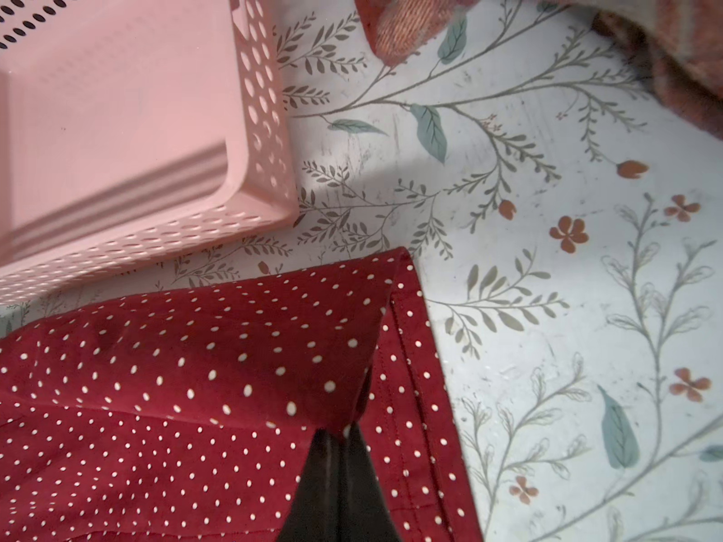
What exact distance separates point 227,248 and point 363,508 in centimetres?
20.6

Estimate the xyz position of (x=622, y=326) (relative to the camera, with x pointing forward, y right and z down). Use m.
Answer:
(0.166, 0.134, 0.027)

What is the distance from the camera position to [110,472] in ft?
0.753

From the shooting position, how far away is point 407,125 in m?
0.202

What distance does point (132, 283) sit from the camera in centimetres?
24.7

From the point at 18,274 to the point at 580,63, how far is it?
37.0 cm

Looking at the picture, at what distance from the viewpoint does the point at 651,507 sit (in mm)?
157

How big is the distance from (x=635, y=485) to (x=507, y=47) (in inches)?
9.14

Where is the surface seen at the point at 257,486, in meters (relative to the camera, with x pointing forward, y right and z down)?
(0.199, -0.069, 0.133)

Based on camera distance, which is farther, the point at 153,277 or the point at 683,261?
the point at 153,277

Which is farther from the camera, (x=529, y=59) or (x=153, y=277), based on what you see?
(x=153, y=277)

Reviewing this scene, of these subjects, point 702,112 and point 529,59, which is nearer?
point 702,112

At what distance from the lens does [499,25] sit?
0.191 meters

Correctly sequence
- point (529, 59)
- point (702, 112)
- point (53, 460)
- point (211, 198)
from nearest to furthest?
point (211, 198)
point (702, 112)
point (529, 59)
point (53, 460)

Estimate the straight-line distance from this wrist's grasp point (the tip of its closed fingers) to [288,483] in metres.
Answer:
0.132

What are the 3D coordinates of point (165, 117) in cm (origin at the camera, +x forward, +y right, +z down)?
(24.7, -16.8, -12.2)

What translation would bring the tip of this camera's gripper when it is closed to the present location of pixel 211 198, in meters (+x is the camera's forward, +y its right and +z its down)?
(0.037, -0.063, -0.080)

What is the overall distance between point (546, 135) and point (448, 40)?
0.279ft

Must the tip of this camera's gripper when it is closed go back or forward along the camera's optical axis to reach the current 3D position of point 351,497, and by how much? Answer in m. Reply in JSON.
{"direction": "back", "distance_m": 0.031}

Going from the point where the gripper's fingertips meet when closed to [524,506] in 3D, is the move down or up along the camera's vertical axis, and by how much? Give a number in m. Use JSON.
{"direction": "down", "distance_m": 0.067}

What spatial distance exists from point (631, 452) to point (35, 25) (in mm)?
536

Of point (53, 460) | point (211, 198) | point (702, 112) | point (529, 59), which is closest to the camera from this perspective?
point (211, 198)

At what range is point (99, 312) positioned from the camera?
0.577 feet

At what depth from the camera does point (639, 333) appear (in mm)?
164

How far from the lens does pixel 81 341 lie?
0.164 meters

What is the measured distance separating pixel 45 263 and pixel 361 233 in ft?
0.664

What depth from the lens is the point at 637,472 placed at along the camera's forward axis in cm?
16.1
